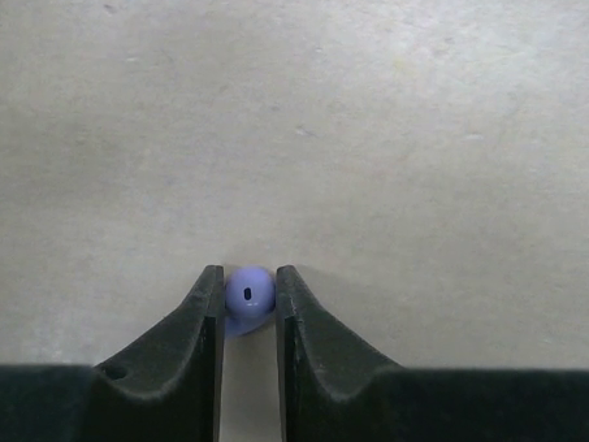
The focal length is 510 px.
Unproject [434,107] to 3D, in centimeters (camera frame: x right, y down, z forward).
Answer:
(4.1, -3.4, 15.4)

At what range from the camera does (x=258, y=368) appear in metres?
0.155

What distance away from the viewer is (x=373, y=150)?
0.505 feet

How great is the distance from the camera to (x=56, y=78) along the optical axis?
148mm

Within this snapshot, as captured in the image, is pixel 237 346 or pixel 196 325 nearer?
pixel 196 325

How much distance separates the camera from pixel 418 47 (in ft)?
0.502

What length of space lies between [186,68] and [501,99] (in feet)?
0.307

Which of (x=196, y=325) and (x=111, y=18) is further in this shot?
(x=111, y=18)

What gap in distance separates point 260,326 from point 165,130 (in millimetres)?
65

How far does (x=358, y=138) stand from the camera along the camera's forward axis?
0.503 feet

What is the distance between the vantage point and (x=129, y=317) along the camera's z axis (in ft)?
0.501

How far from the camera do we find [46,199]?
0.491 feet

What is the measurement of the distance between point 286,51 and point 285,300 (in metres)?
0.077

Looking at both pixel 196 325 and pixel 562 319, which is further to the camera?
pixel 562 319

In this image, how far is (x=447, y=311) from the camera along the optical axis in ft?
0.515

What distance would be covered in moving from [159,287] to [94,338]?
0.085 ft

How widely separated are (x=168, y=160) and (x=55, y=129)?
0.036 m

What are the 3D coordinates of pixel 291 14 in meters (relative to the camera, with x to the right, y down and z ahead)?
(-0.001, -0.061, 0.151)

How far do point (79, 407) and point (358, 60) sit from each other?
0.138 metres

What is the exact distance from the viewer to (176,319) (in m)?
0.101

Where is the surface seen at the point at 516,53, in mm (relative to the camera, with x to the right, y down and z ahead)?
(65, -49, 155)
